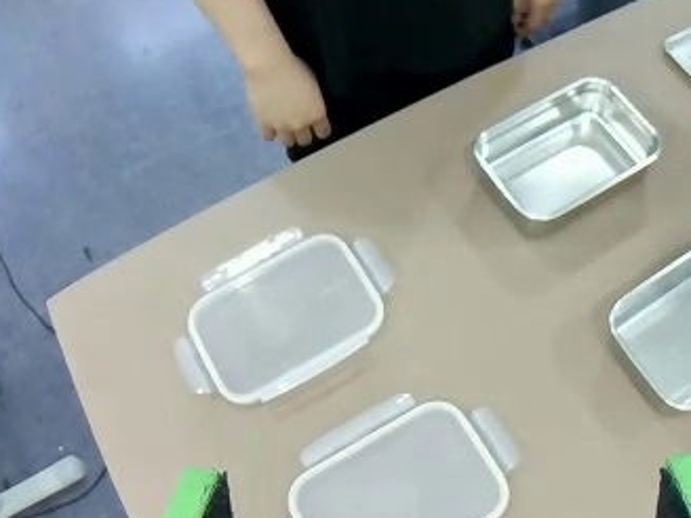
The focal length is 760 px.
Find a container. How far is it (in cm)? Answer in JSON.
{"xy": [580, 142], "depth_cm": 86.6}
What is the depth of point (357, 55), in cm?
85.7
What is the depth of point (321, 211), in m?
0.826
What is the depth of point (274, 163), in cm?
191.7
